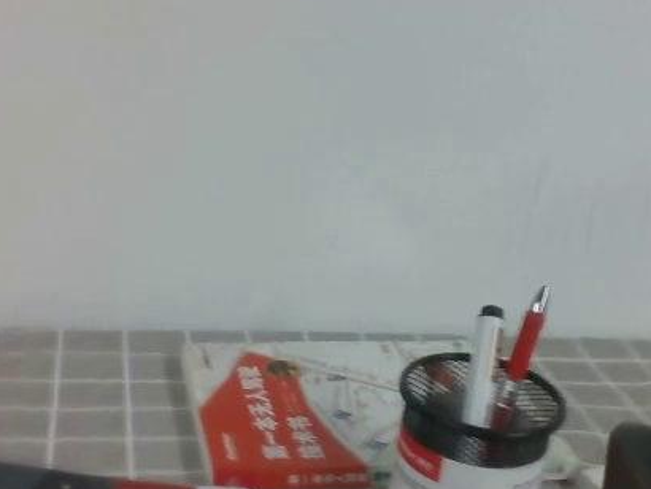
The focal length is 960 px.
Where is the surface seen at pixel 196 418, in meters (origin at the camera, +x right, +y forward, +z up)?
(-0.083, 0.614, -0.112)

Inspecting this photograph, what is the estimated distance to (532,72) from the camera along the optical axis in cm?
73.7

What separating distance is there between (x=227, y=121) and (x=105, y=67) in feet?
0.307

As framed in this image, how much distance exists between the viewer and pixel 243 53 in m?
0.691

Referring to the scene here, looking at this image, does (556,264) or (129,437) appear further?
(556,264)

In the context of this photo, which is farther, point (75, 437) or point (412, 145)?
point (412, 145)

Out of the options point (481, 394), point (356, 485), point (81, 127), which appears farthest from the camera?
point (81, 127)

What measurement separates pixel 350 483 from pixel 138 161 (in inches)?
11.32

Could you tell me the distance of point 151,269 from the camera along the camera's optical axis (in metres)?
0.742

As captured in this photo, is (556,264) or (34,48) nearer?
(34,48)

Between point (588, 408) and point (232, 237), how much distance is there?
297mm

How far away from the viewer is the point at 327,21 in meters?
0.692

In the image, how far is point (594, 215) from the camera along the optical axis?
0.796 meters

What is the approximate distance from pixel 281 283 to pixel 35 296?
189mm

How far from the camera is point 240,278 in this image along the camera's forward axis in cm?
76.0

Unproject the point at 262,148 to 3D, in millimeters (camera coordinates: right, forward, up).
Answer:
(-47, 721, 72)

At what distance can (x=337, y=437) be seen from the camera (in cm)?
60.4

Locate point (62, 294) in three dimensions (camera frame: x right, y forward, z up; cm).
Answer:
(-20.2, 73.6, -3.8)

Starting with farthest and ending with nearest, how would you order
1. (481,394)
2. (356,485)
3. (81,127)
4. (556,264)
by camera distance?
(556,264), (81,127), (356,485), (481,394)

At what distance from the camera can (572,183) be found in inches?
30.75

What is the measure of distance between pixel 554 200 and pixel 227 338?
28.6 centimetres

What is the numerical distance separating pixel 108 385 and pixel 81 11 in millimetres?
254

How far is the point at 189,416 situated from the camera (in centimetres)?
63.7
